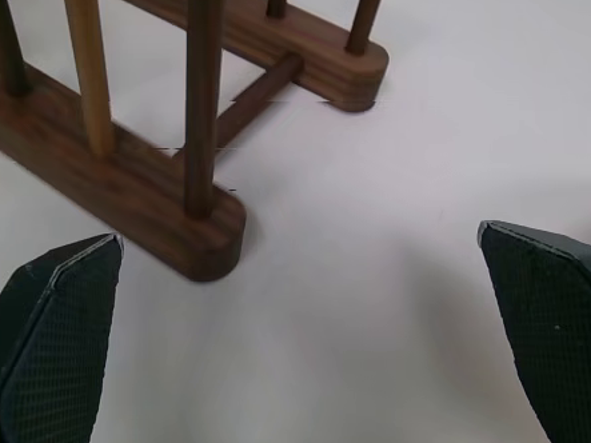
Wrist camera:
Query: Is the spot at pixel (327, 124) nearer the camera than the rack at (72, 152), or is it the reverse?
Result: the rack at (72, 152)
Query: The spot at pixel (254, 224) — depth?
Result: 16.7 cm
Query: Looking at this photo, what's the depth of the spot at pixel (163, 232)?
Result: 14.4 cm
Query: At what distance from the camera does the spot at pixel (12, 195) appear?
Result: 16.4 cm
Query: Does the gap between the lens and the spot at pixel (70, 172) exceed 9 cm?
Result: yes
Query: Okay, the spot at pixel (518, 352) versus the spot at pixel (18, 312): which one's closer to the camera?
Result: the spot at pixel (18, 312)
